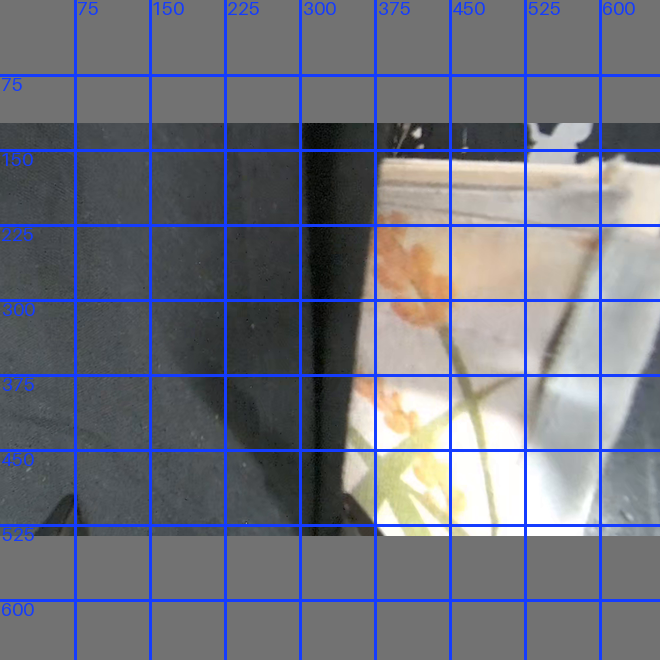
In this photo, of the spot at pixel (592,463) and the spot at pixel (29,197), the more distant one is the spot at pixel (592,463).
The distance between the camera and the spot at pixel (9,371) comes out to 16 cm.
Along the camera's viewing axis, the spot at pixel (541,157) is 13 cm out.
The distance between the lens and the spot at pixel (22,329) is 15 cm.
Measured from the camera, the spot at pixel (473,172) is 13 cm away.
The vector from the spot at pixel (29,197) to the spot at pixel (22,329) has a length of 5 cm.
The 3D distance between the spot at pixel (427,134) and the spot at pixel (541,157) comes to 3 cm.
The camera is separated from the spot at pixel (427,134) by 14 cm.
